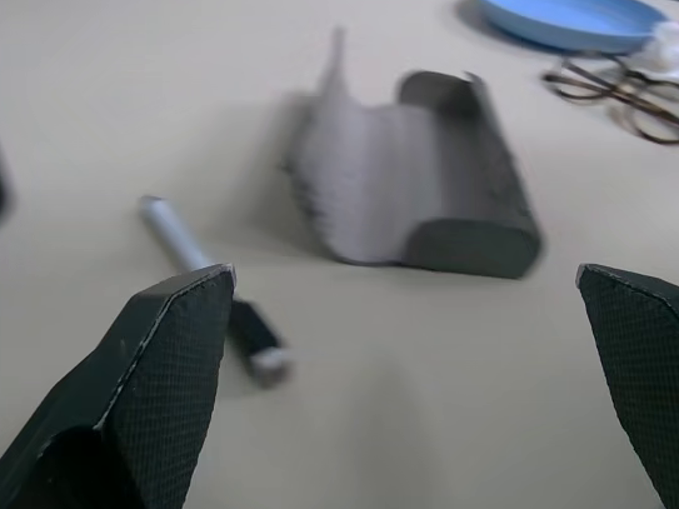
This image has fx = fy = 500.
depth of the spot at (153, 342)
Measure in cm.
6.9 cm
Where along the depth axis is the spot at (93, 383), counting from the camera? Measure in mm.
62 mm
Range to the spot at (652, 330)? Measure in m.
0.075 m
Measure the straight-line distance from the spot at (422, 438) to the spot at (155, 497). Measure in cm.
9.3 cm
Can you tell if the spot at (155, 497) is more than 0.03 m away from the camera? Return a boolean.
true
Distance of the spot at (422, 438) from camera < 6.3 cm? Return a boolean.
false
